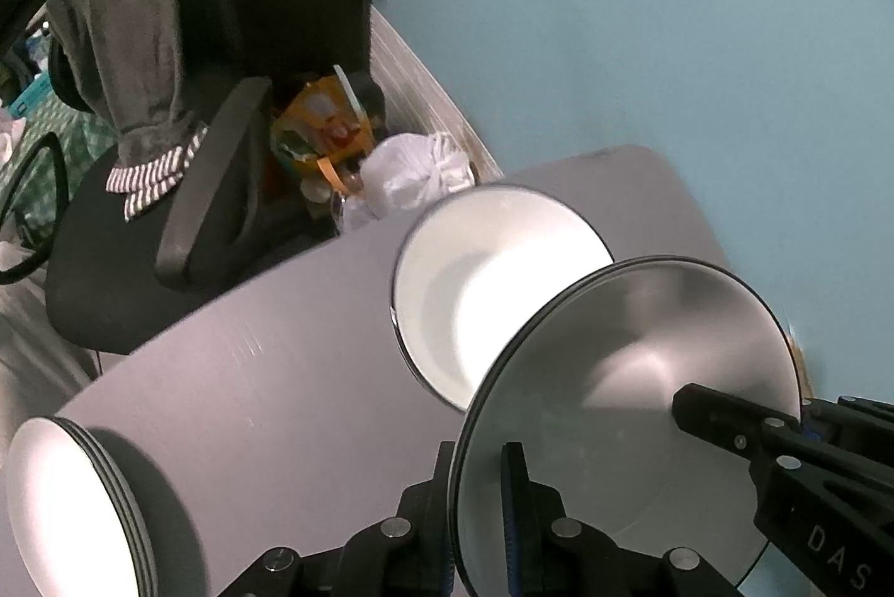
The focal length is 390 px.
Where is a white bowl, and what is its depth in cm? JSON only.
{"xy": [499, 280], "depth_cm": 22.5}
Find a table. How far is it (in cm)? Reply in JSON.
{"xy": [281, 381], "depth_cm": 21.4}
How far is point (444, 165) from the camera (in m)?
0.596
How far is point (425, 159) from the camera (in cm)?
59.2
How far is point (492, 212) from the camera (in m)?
0.190
